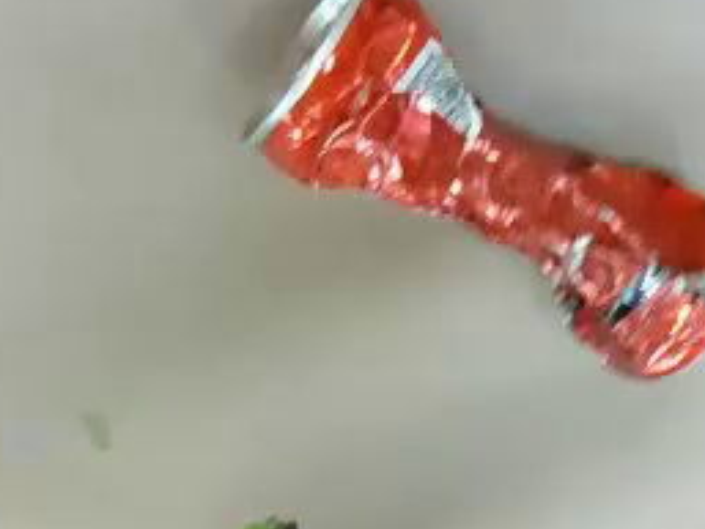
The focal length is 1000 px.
| the red can at [495, 171] distance to camera | 0.22 m. |
| farther from lens, point [459, 195] or point [415, 343] | Point [415, 343]. |
| camera depth of point [215, 357] | 0.28 m. |
| real distance the red can at [495, 171] to point [459, 195] | 0.01 m. |
| Euclidean distance point [215, 357] to point [646, 138] | 0.13 m. |
| sensor-to-point [382, 272] distance | 0.27 m. |
